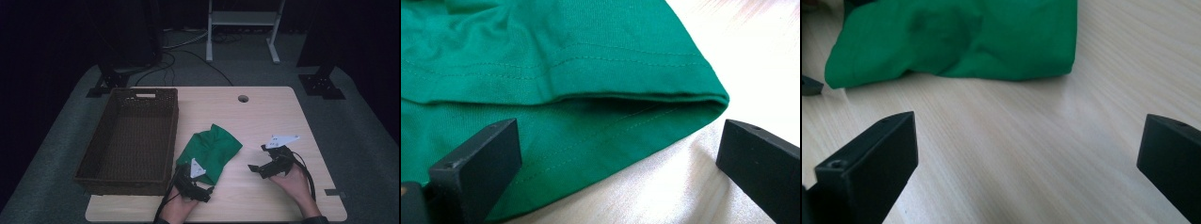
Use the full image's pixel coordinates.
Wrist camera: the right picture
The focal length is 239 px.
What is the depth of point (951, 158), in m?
0.159
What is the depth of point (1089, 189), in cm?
14.6
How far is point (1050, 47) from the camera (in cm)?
15.2
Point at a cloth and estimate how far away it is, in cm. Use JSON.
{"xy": [974, 21], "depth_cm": 16.6}
